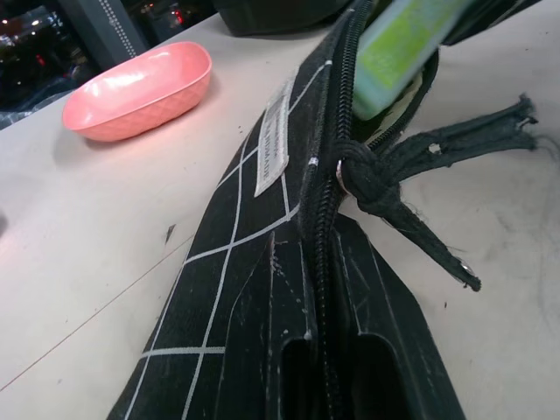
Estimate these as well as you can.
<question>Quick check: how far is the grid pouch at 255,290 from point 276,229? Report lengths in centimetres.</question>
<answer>It comes to 3.5 centimetres.</answer>
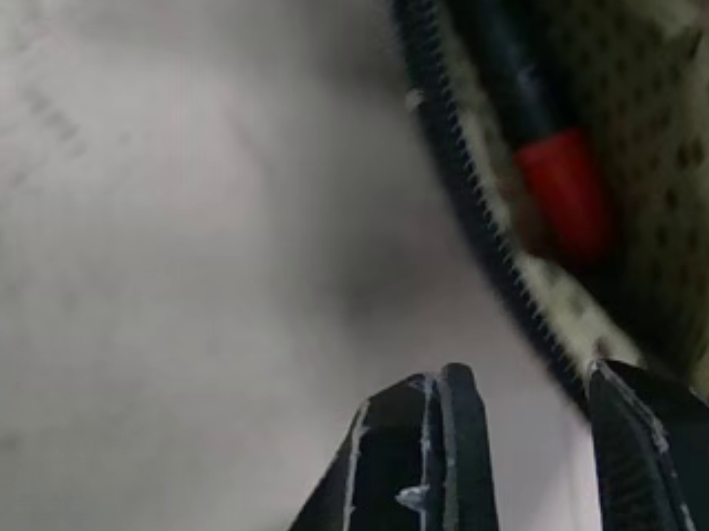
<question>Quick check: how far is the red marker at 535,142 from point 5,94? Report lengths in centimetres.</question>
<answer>It comes to 9.9 centimetres.</answer>
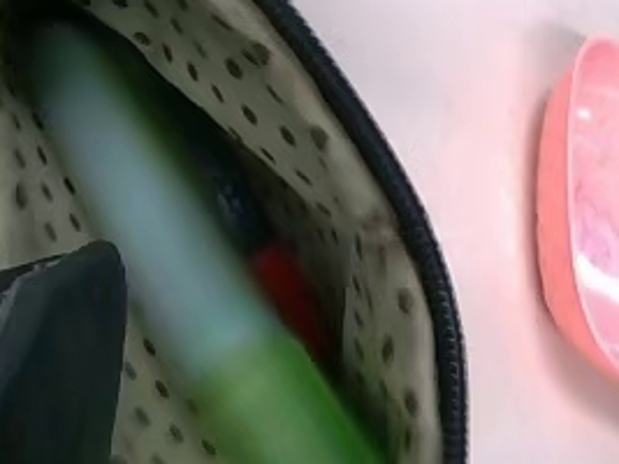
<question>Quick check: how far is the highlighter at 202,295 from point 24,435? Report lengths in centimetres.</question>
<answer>It comes to 10.6 centimetres.</answer>
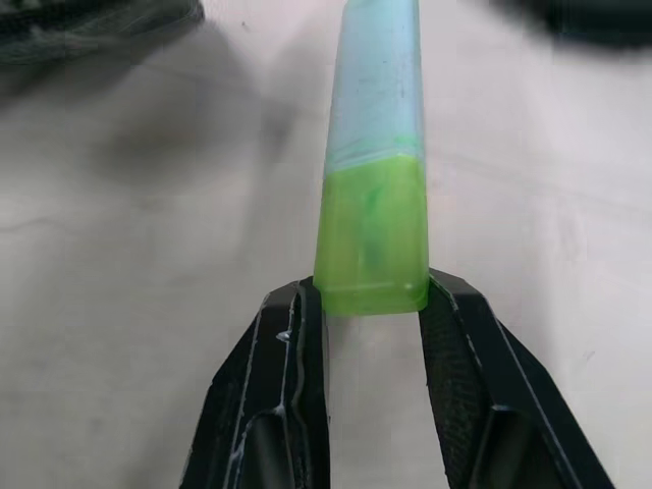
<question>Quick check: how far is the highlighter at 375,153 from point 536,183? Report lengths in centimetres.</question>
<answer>It comes to 10.5 centimetres.</answer>
